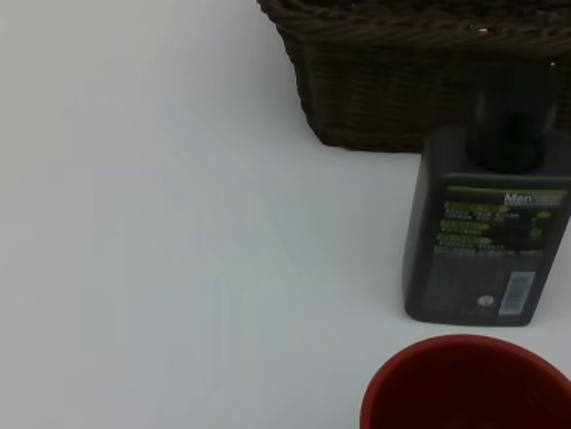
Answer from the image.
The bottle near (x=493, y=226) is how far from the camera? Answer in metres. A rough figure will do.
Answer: 0.42
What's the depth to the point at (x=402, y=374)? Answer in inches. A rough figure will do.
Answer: 14
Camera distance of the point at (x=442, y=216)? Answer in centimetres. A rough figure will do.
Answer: 42
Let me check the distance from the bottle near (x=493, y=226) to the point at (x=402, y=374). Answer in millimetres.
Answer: 96
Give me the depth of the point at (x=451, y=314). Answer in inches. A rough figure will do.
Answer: 18
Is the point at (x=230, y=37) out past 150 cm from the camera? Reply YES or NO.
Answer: NO.
